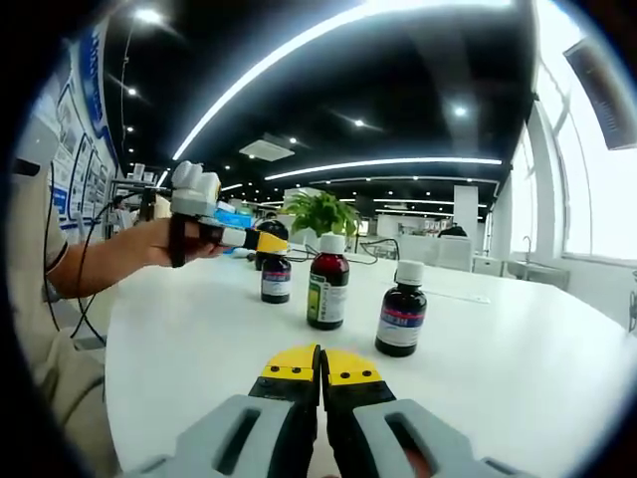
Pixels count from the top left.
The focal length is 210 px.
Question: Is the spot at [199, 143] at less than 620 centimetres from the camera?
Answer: yes

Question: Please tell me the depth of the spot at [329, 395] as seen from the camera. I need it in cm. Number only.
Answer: 6.3

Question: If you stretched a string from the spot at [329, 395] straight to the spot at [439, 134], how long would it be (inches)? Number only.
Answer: 149.9

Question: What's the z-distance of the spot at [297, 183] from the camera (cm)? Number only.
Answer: 545.7

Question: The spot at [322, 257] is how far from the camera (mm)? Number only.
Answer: 250

